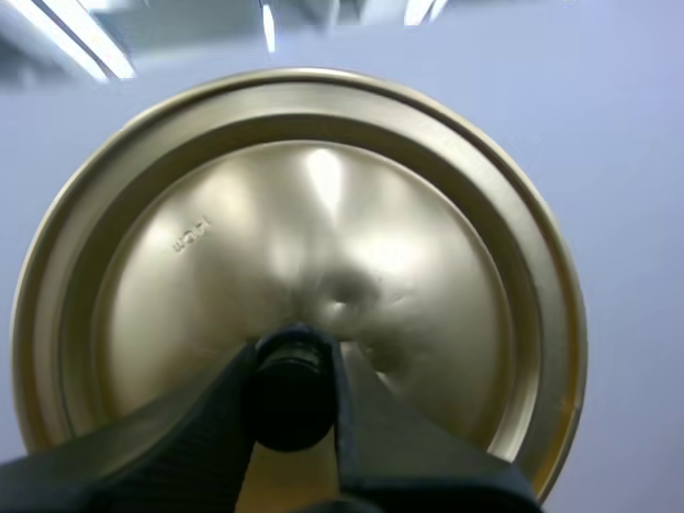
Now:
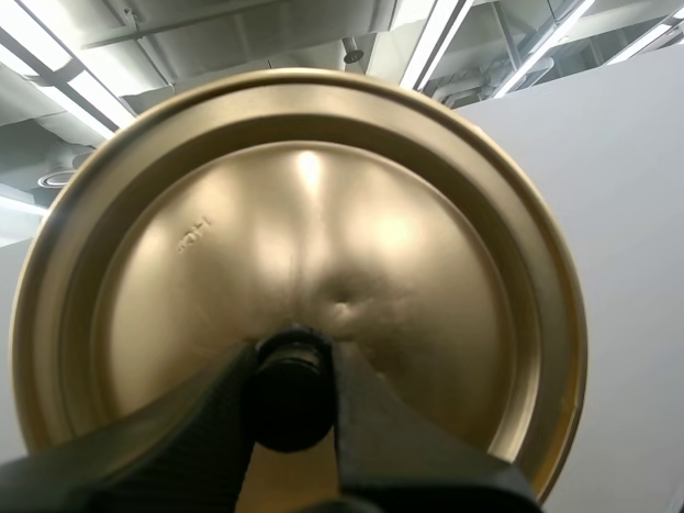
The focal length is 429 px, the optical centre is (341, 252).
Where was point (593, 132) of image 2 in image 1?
[624, 53]
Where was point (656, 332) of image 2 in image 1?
[659, 287]
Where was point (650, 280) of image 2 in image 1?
[662, 230]
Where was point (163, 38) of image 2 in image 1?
out of view
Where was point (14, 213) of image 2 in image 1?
out of view
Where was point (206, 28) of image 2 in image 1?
out of view
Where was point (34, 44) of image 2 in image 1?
out of view
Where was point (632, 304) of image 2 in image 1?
[640, 255]
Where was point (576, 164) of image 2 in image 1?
[601, 89]
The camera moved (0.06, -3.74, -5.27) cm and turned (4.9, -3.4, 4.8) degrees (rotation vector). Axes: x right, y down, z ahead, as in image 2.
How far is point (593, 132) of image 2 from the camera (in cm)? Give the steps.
Same point in image 1: (624, 53)
Lens distortion: small
Corrected for the turn = (624, 53) rotated by (-4.9, 3.4, -4.8) degrees = (634, 65)
Disparity in y = 65 − 132 = -67 px
Pixels from centre = 65 − 252 = -187 px
Depth = (focal length × move down − pixels from centre × move ahead) ÷ disparity = (429 × (-3.74) − (-187) × (-5.27)) ÷ (-67) = (-1604.46 − 985.49) ÷ (-67) = -2589.95 ÷ (-67) = 38.7 cm
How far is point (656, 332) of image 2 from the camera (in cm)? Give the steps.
Same point in image 1: (659, 287)
Lens distortion: small
Corrected for the turn = (659, 287) rotated by (-4.9, 3.4, -4.8) degrees = (707, 297)
Disparity in x = 707 − 656 = 51 px
Pixels from centre = 707 − 341 = 366 px
Depth = (focal length × move right − pixels from centre × move ahead) ÷ disparity = (429 × 0.06 − 366 × (-5.27)) ÷ 51 = (25.74 − (-1928.82)) ÷ 51 = 1954.56 ÷ 51 = 38.3 cm
